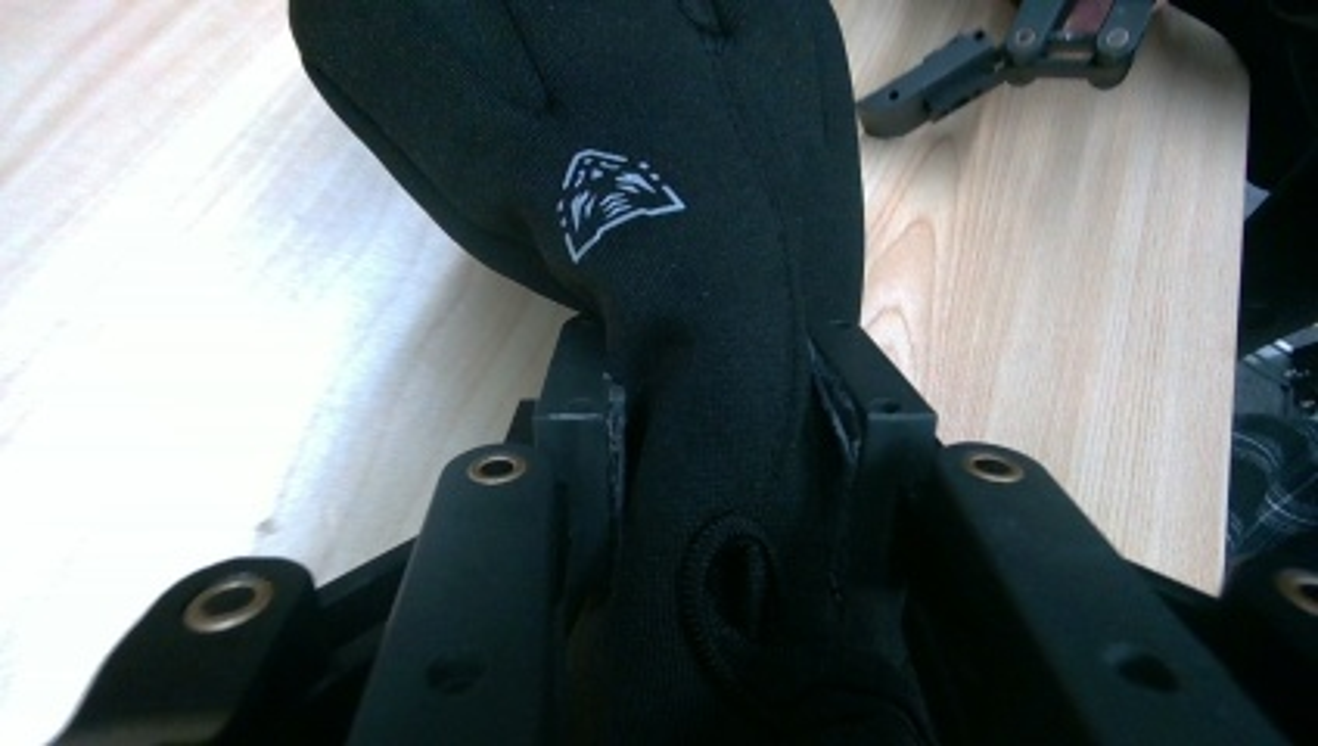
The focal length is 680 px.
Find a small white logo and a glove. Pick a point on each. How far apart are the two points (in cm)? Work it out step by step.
Small white logo: at (613, 197), depth ≈ 9.3 cm
Glove: at (700, 234), depth ≈ 9.2 cm
Offset in the image plane ≈ 1.3 cm
Depth offset = 9.3 − 9.2 = 0.1 cm
Distance = √(offset in the image plane² + depth offset²) = √(1.3² + 0.1²) = 1.3 cm
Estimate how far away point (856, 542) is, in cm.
8.6
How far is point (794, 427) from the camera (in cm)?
8.8
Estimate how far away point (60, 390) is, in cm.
14.4
